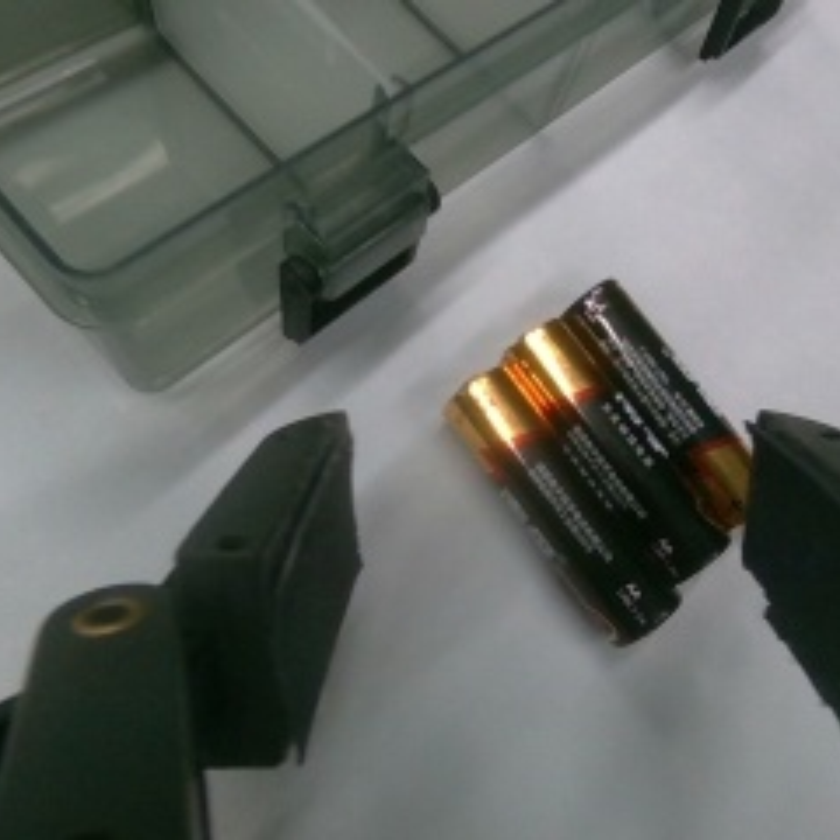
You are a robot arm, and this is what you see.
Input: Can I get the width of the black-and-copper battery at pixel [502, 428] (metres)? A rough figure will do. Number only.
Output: 0.01
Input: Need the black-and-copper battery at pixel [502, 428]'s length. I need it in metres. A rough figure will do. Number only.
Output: 0.05
